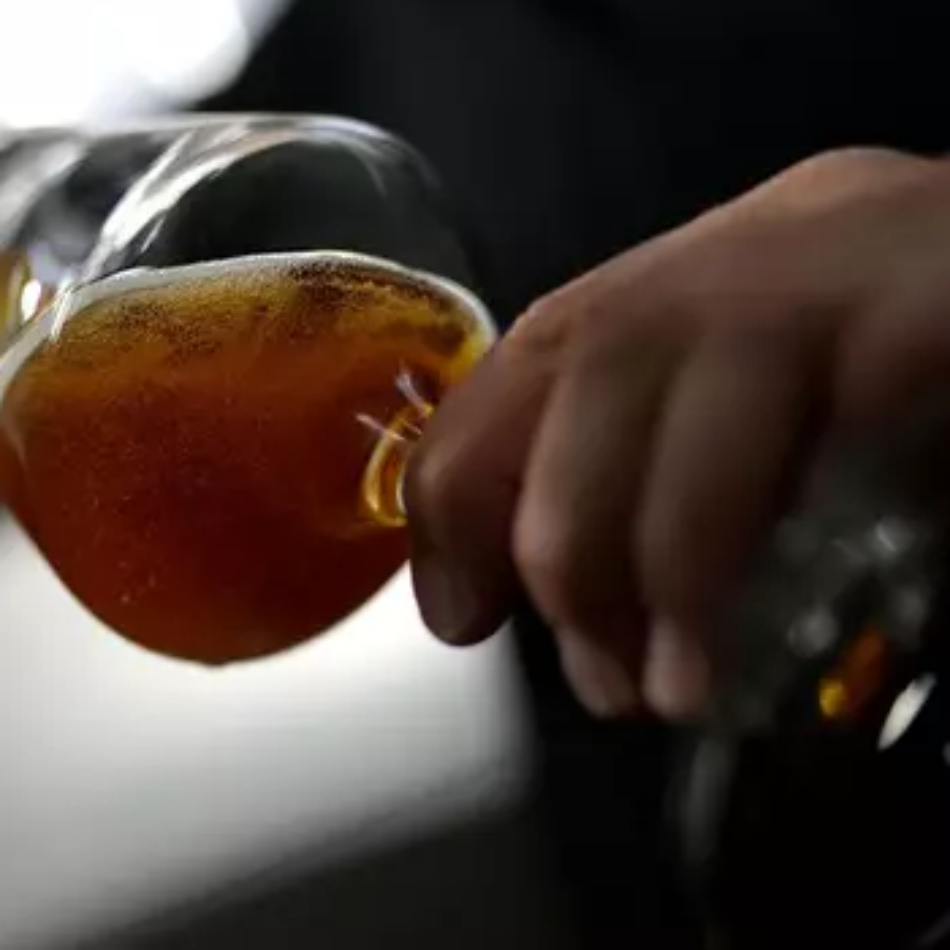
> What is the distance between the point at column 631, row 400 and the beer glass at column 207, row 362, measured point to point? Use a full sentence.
The beer glass at column 207, row 362 lies at a distance from the point at column 631, row 400 of about 71 millimeters.
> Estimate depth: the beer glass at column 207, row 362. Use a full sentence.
The distance between the lens and the beer glass at column 207, row 362 is 507 millimeters.
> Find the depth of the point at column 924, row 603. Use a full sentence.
The point at column 924, row 603 appears at a camera distance of 465 millimeters.
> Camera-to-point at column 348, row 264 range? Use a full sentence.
The depth of the point at column 348, row 264 is 509 millimeters.
